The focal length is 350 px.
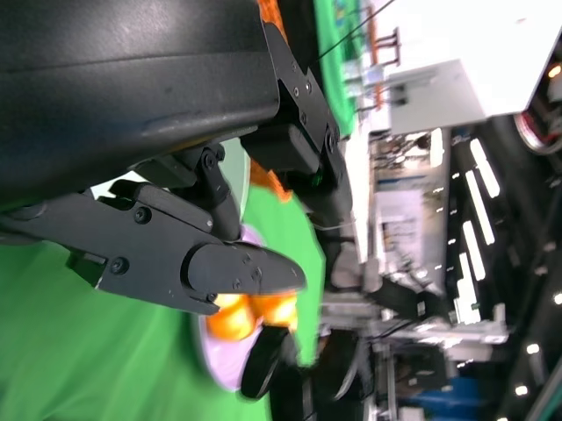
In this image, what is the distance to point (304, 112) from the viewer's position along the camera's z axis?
0.12 meters

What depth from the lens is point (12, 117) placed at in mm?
48

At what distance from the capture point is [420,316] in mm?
2084

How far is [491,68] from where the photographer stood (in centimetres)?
194.4

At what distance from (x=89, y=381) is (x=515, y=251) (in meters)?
5.38

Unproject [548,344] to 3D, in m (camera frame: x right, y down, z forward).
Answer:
(3.046, 1.557, 3.971)

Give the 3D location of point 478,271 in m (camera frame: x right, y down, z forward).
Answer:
(2.787, 0.884, 5.001)

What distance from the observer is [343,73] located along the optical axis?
1011 mm

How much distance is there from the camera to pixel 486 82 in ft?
6.58

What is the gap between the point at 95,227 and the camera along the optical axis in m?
0.07

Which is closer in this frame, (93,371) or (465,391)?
(93,371)

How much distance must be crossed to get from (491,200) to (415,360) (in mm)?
3050

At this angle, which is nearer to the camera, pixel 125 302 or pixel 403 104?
pixel 125 302

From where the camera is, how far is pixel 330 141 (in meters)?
0.14

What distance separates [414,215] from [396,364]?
2.82 metres

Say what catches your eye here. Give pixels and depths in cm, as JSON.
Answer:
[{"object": "bread", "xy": [241, 311], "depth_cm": 38.1}]

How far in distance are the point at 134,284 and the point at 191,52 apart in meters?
0.06
